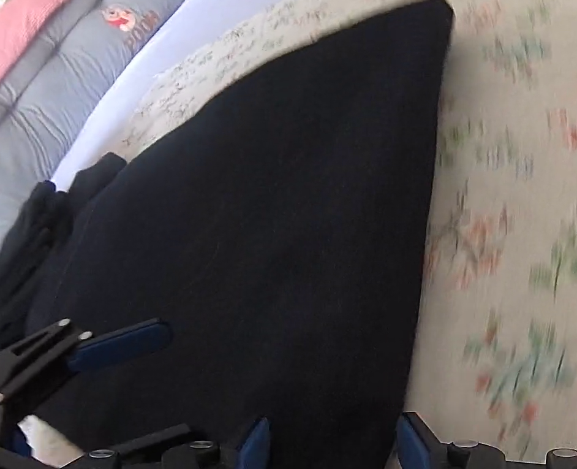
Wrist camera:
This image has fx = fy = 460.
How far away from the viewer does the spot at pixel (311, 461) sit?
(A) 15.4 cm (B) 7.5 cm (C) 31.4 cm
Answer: (A)
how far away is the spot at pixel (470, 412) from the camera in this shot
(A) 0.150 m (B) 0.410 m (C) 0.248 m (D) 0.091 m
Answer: (A)
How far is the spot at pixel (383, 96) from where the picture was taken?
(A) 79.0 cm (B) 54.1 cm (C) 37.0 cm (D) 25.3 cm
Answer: (D)
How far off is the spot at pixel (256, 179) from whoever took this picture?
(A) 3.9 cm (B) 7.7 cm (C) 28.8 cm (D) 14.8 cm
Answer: (C)
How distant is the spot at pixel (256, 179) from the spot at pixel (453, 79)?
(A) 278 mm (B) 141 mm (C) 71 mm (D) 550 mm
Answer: (B)
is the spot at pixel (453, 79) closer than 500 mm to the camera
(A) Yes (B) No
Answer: (A)
